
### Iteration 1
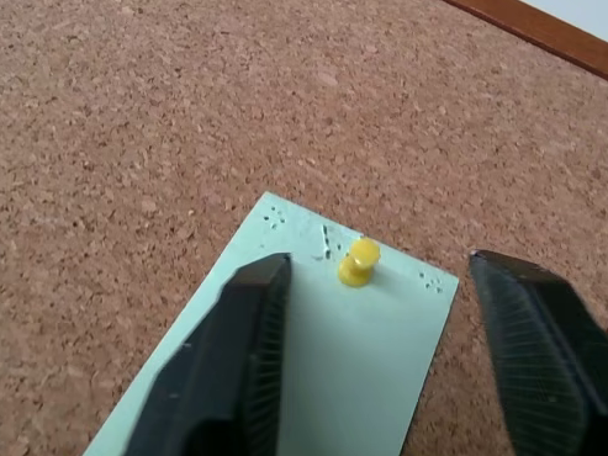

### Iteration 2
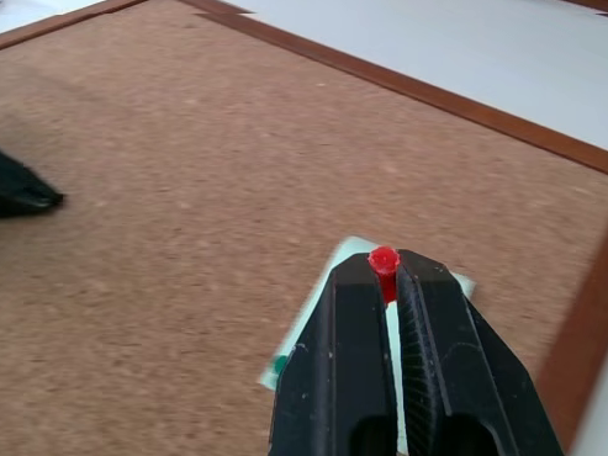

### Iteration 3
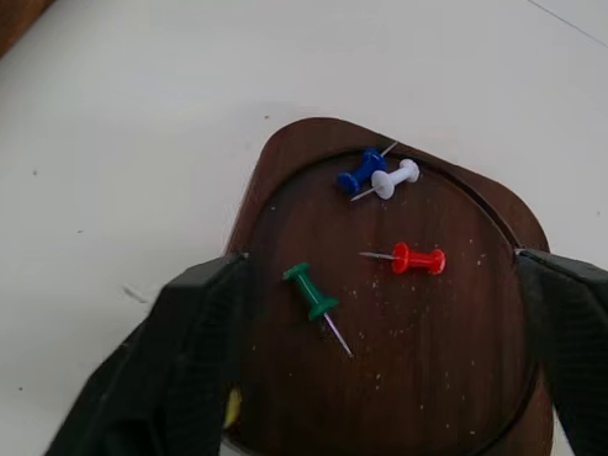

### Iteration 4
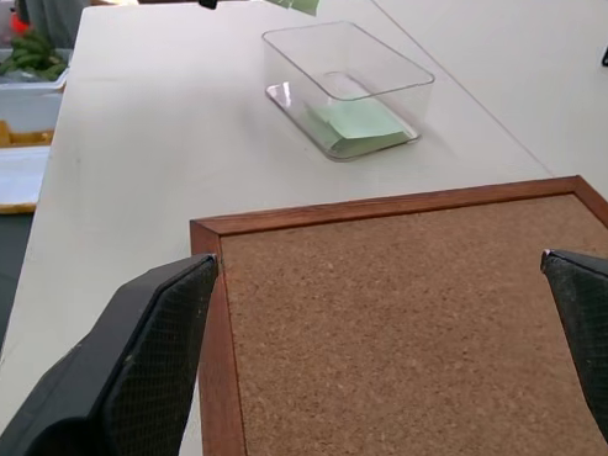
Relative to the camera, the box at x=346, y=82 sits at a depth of 48.5 cm.
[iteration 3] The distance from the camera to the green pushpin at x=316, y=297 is 13.1 cm.
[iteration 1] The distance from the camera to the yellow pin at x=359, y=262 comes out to 9.8 cm.
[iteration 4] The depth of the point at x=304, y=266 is 28.8 cm.
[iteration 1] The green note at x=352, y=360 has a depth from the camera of 9.7 cm.
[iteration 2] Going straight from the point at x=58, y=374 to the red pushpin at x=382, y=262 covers 12.2 cm.
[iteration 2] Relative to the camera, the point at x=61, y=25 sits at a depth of 34.1 cm.
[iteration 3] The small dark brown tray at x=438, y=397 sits 13.4 cm from the camera.
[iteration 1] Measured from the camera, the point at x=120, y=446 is 8.5 cm away.
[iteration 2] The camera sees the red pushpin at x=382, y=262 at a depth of 9.0 cm.
